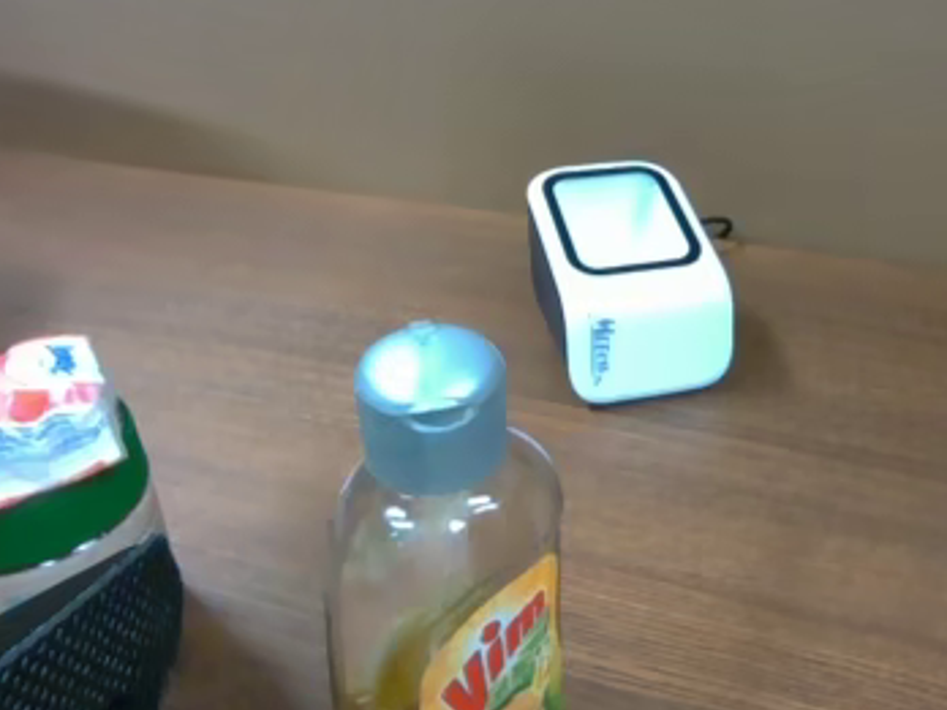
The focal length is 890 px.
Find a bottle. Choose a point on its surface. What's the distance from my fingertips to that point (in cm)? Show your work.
Where the fingertips would meet: at (603, 592), depth ≈ 9.5 cm
Bottle: at (447, 572), depth ≈ 18.5 cm
Ahead = object depth − fingertip depth = 18.5 − 9.5 = 9.0 cm
Right of the fingertips ≈ -3.3 cm
Down from the fingertips ≈ 2.9 cm
Total distance = √(ahead² + right² + down²) = √(9.0² + (-3.3)² + 2.9²) = 10.0 cm
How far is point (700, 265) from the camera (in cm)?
45.8
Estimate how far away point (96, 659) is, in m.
0.080
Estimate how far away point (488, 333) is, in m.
0.519
